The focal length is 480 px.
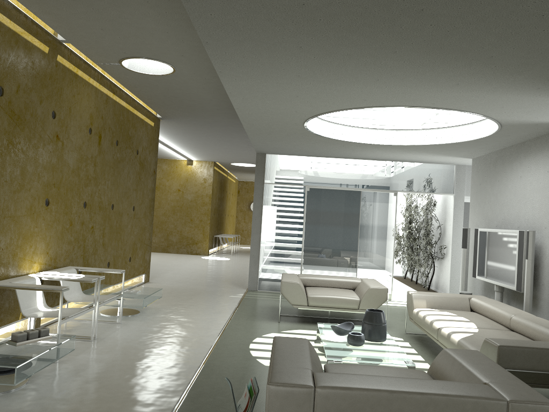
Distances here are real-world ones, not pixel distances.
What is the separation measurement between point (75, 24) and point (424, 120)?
15.4 feet

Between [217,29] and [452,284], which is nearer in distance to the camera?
[217,29]

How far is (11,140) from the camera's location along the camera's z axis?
4650 millimetres

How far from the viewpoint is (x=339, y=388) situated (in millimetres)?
2443

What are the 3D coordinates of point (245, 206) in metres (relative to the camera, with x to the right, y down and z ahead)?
(-1.51, 0.01, 24.50)

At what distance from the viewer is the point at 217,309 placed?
7.22m

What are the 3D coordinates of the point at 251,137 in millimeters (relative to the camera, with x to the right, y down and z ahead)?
(-366, -1097, 7632)

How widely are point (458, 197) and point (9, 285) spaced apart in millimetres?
7795

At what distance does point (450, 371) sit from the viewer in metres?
3.10

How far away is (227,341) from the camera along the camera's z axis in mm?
5377

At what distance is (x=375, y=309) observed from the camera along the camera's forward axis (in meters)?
5.17

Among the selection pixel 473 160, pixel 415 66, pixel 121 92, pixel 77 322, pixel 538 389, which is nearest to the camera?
pixel 415 66

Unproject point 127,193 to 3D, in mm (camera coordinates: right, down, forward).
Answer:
(-2485, -204, 8028)

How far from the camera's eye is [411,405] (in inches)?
95.2

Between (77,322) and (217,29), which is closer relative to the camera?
(217,29)

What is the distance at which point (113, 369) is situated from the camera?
422 cm

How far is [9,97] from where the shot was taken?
458 centimetres

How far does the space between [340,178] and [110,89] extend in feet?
14.9

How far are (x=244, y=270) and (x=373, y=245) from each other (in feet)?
14.7

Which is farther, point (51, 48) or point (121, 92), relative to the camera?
point (121, 92)

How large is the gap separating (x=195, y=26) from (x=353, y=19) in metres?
1.07

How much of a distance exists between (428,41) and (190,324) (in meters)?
4.45

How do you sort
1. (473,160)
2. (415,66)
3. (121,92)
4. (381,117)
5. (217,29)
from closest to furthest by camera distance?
1. (217,29)
2. (415,66)
3. (381,117)
4. (121,92)
5. (473,160)
